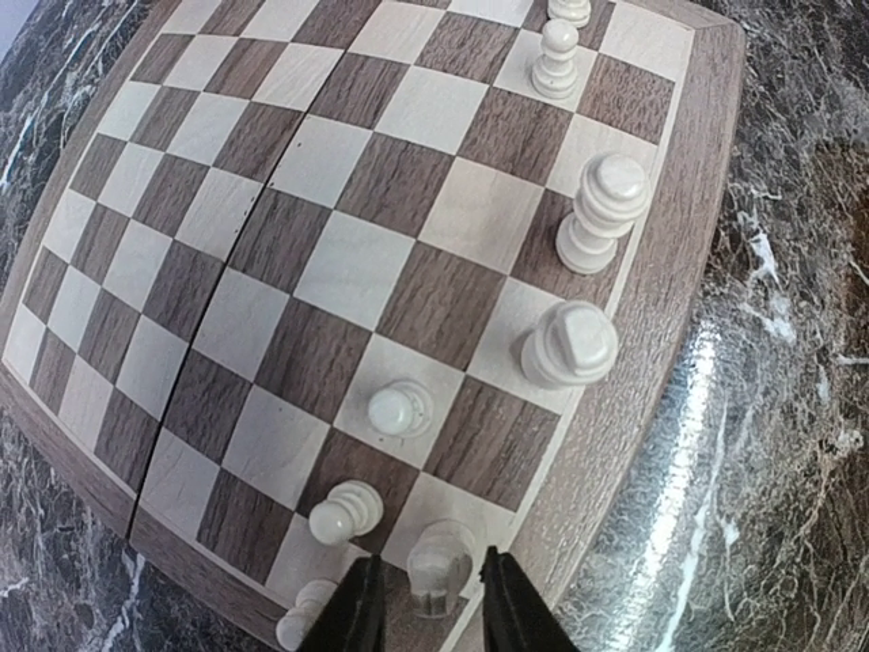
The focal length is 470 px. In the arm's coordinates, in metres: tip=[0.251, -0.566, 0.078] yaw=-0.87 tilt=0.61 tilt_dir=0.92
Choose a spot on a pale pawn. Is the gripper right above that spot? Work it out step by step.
Pale pawn: pixel (553, 71)
Spot straight below the gripper: (434, 575)
Error right in the image ≈ 0.039 m
Error up in the image ≈ 0.140 m
Image right, in the arm's axes = (cos(yaw), sin(yaw)) = (cos(-0.87), sin(-0.87)) = (0.645, -0.764)
Image up, in the arm's axes = (-sin(yaw), cos(yaw)) = (0.764, 0.645)
Move = error right × image right + error up × image up = 0.039 × (0.645, -0.764) + 0.140 × (0.764, 0.645) = (0.132, 0.061) m
New position = tip + move = (0.251, -0.566) + (0.132, 0.061) = (0.383, -0.505) m
Length of the move = √(0.132² + 0.061²) = 0.145 m
Lined up (within 0.02 m)? 0.145 ≥ 0.02, so no
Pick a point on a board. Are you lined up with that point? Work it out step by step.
Board: pixel (312, 203)
Spot straight below the gripper: (434, 575)
Error right in the image ≈ -0.043 m
Error up in the image ≈ 0.104 m
Image right, in the arm's axes = (cos(yaw), sin(yaw)) = (cos(-0.87), sin(-0.87)) = (0.645, -0.764)
Image up, in the arm's axes = (-sin(yaw), cos(yaw)) = (0.764, 0.645)
Move = error right × image right + error up × image up = -0.043 × (0.645, -0.764) + 0.104 × (0.764, 0.645) = (0.052, 0.100) m
New position = tip + move = (0.251, -0.566) + (0.052, 0.100) = (0.303, -0.466) m
Length of the move = √(0.052² + 0.100²) = 0.113 m
Lined up (within 0.02 m)? 0.113 ≥ 0.02, so no
